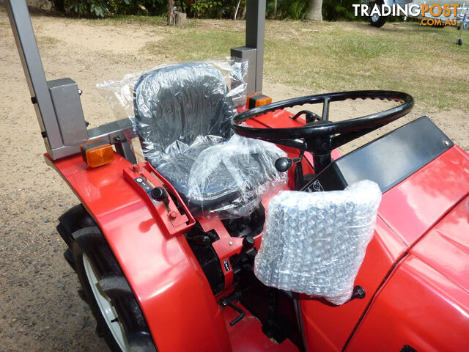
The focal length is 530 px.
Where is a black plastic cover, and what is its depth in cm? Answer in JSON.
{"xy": [386, 158], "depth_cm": 160.2}
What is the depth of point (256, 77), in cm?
241.1
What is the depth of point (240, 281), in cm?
201.4
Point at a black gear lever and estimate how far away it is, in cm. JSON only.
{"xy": [287, 166], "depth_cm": 152.5}
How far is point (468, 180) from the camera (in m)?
1.672
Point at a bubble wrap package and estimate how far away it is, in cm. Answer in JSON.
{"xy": [317, 240], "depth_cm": 136.8}
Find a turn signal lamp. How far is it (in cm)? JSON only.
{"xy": [97, 153], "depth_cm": 183.8}
